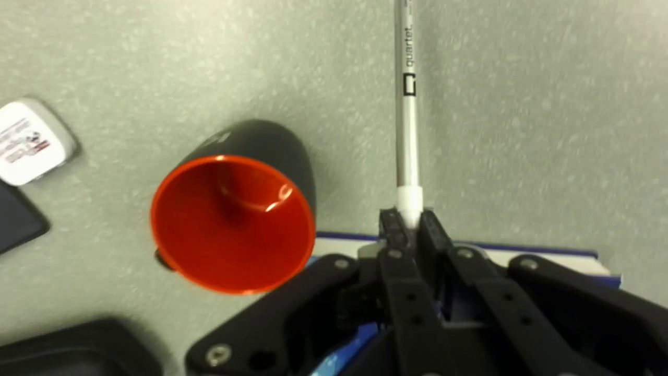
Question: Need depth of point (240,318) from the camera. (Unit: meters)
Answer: 0.097

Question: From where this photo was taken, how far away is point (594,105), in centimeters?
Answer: 26.1

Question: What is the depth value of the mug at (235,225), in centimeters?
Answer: 27.1

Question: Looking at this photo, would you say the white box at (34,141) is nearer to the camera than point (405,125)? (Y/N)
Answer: N

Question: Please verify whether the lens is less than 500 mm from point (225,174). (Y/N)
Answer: Y

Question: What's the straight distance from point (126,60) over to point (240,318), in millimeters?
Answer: 222

